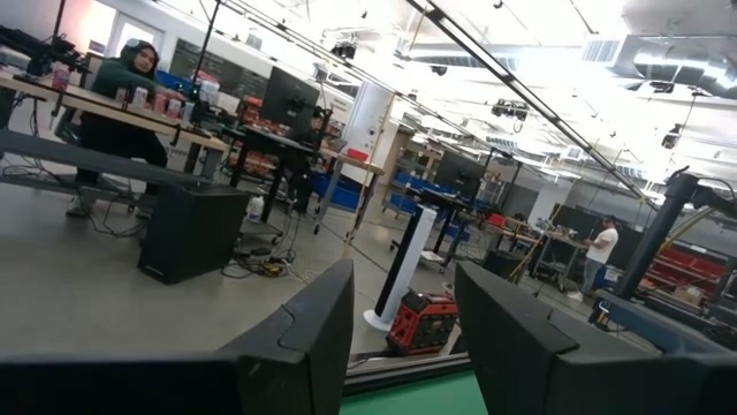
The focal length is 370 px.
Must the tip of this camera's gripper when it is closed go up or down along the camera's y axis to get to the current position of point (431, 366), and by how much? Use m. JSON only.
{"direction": "down", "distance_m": 0.193}

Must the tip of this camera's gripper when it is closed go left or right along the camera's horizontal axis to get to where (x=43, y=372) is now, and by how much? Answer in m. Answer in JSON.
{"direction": "left", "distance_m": 0.041}

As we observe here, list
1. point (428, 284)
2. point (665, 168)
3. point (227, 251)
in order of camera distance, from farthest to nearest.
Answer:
point (665, 168), point (428, 284), point (227, 251)

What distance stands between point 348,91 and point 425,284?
2.841 meters

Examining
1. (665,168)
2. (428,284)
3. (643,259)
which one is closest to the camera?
(643,259)

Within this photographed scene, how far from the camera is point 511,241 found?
3.808 m

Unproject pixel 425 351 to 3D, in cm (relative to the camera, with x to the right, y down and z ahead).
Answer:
(30.7, 80.1, 213.1)

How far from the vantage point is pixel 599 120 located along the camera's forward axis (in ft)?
14.523

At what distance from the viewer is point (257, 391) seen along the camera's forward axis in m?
0.037

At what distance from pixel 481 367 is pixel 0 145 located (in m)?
2.094

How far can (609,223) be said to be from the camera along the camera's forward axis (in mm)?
4077

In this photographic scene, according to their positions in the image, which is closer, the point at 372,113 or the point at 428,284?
the point at 428,284

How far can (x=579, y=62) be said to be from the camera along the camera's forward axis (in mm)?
3120

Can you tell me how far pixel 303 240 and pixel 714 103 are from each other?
13.122ft

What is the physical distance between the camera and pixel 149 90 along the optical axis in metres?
1.865

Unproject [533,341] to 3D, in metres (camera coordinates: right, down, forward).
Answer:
(0.028, 0.023, 0.064)

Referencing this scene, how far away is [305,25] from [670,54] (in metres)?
3.698

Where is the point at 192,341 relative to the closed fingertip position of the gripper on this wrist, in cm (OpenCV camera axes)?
(-76.3, 53.0, 144.8)

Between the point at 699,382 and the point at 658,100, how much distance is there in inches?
187.68

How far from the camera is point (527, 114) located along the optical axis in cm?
473.9

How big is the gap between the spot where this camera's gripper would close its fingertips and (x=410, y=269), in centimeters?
220.3

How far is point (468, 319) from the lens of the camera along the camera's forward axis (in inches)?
3.71

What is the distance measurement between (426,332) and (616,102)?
3.519 meters

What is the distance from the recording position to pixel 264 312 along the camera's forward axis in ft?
6.484

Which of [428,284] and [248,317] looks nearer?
[248,317]

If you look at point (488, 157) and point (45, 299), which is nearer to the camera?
point (45, 299)

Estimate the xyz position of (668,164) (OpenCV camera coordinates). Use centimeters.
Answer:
(334.5, -52.7, 416.1)
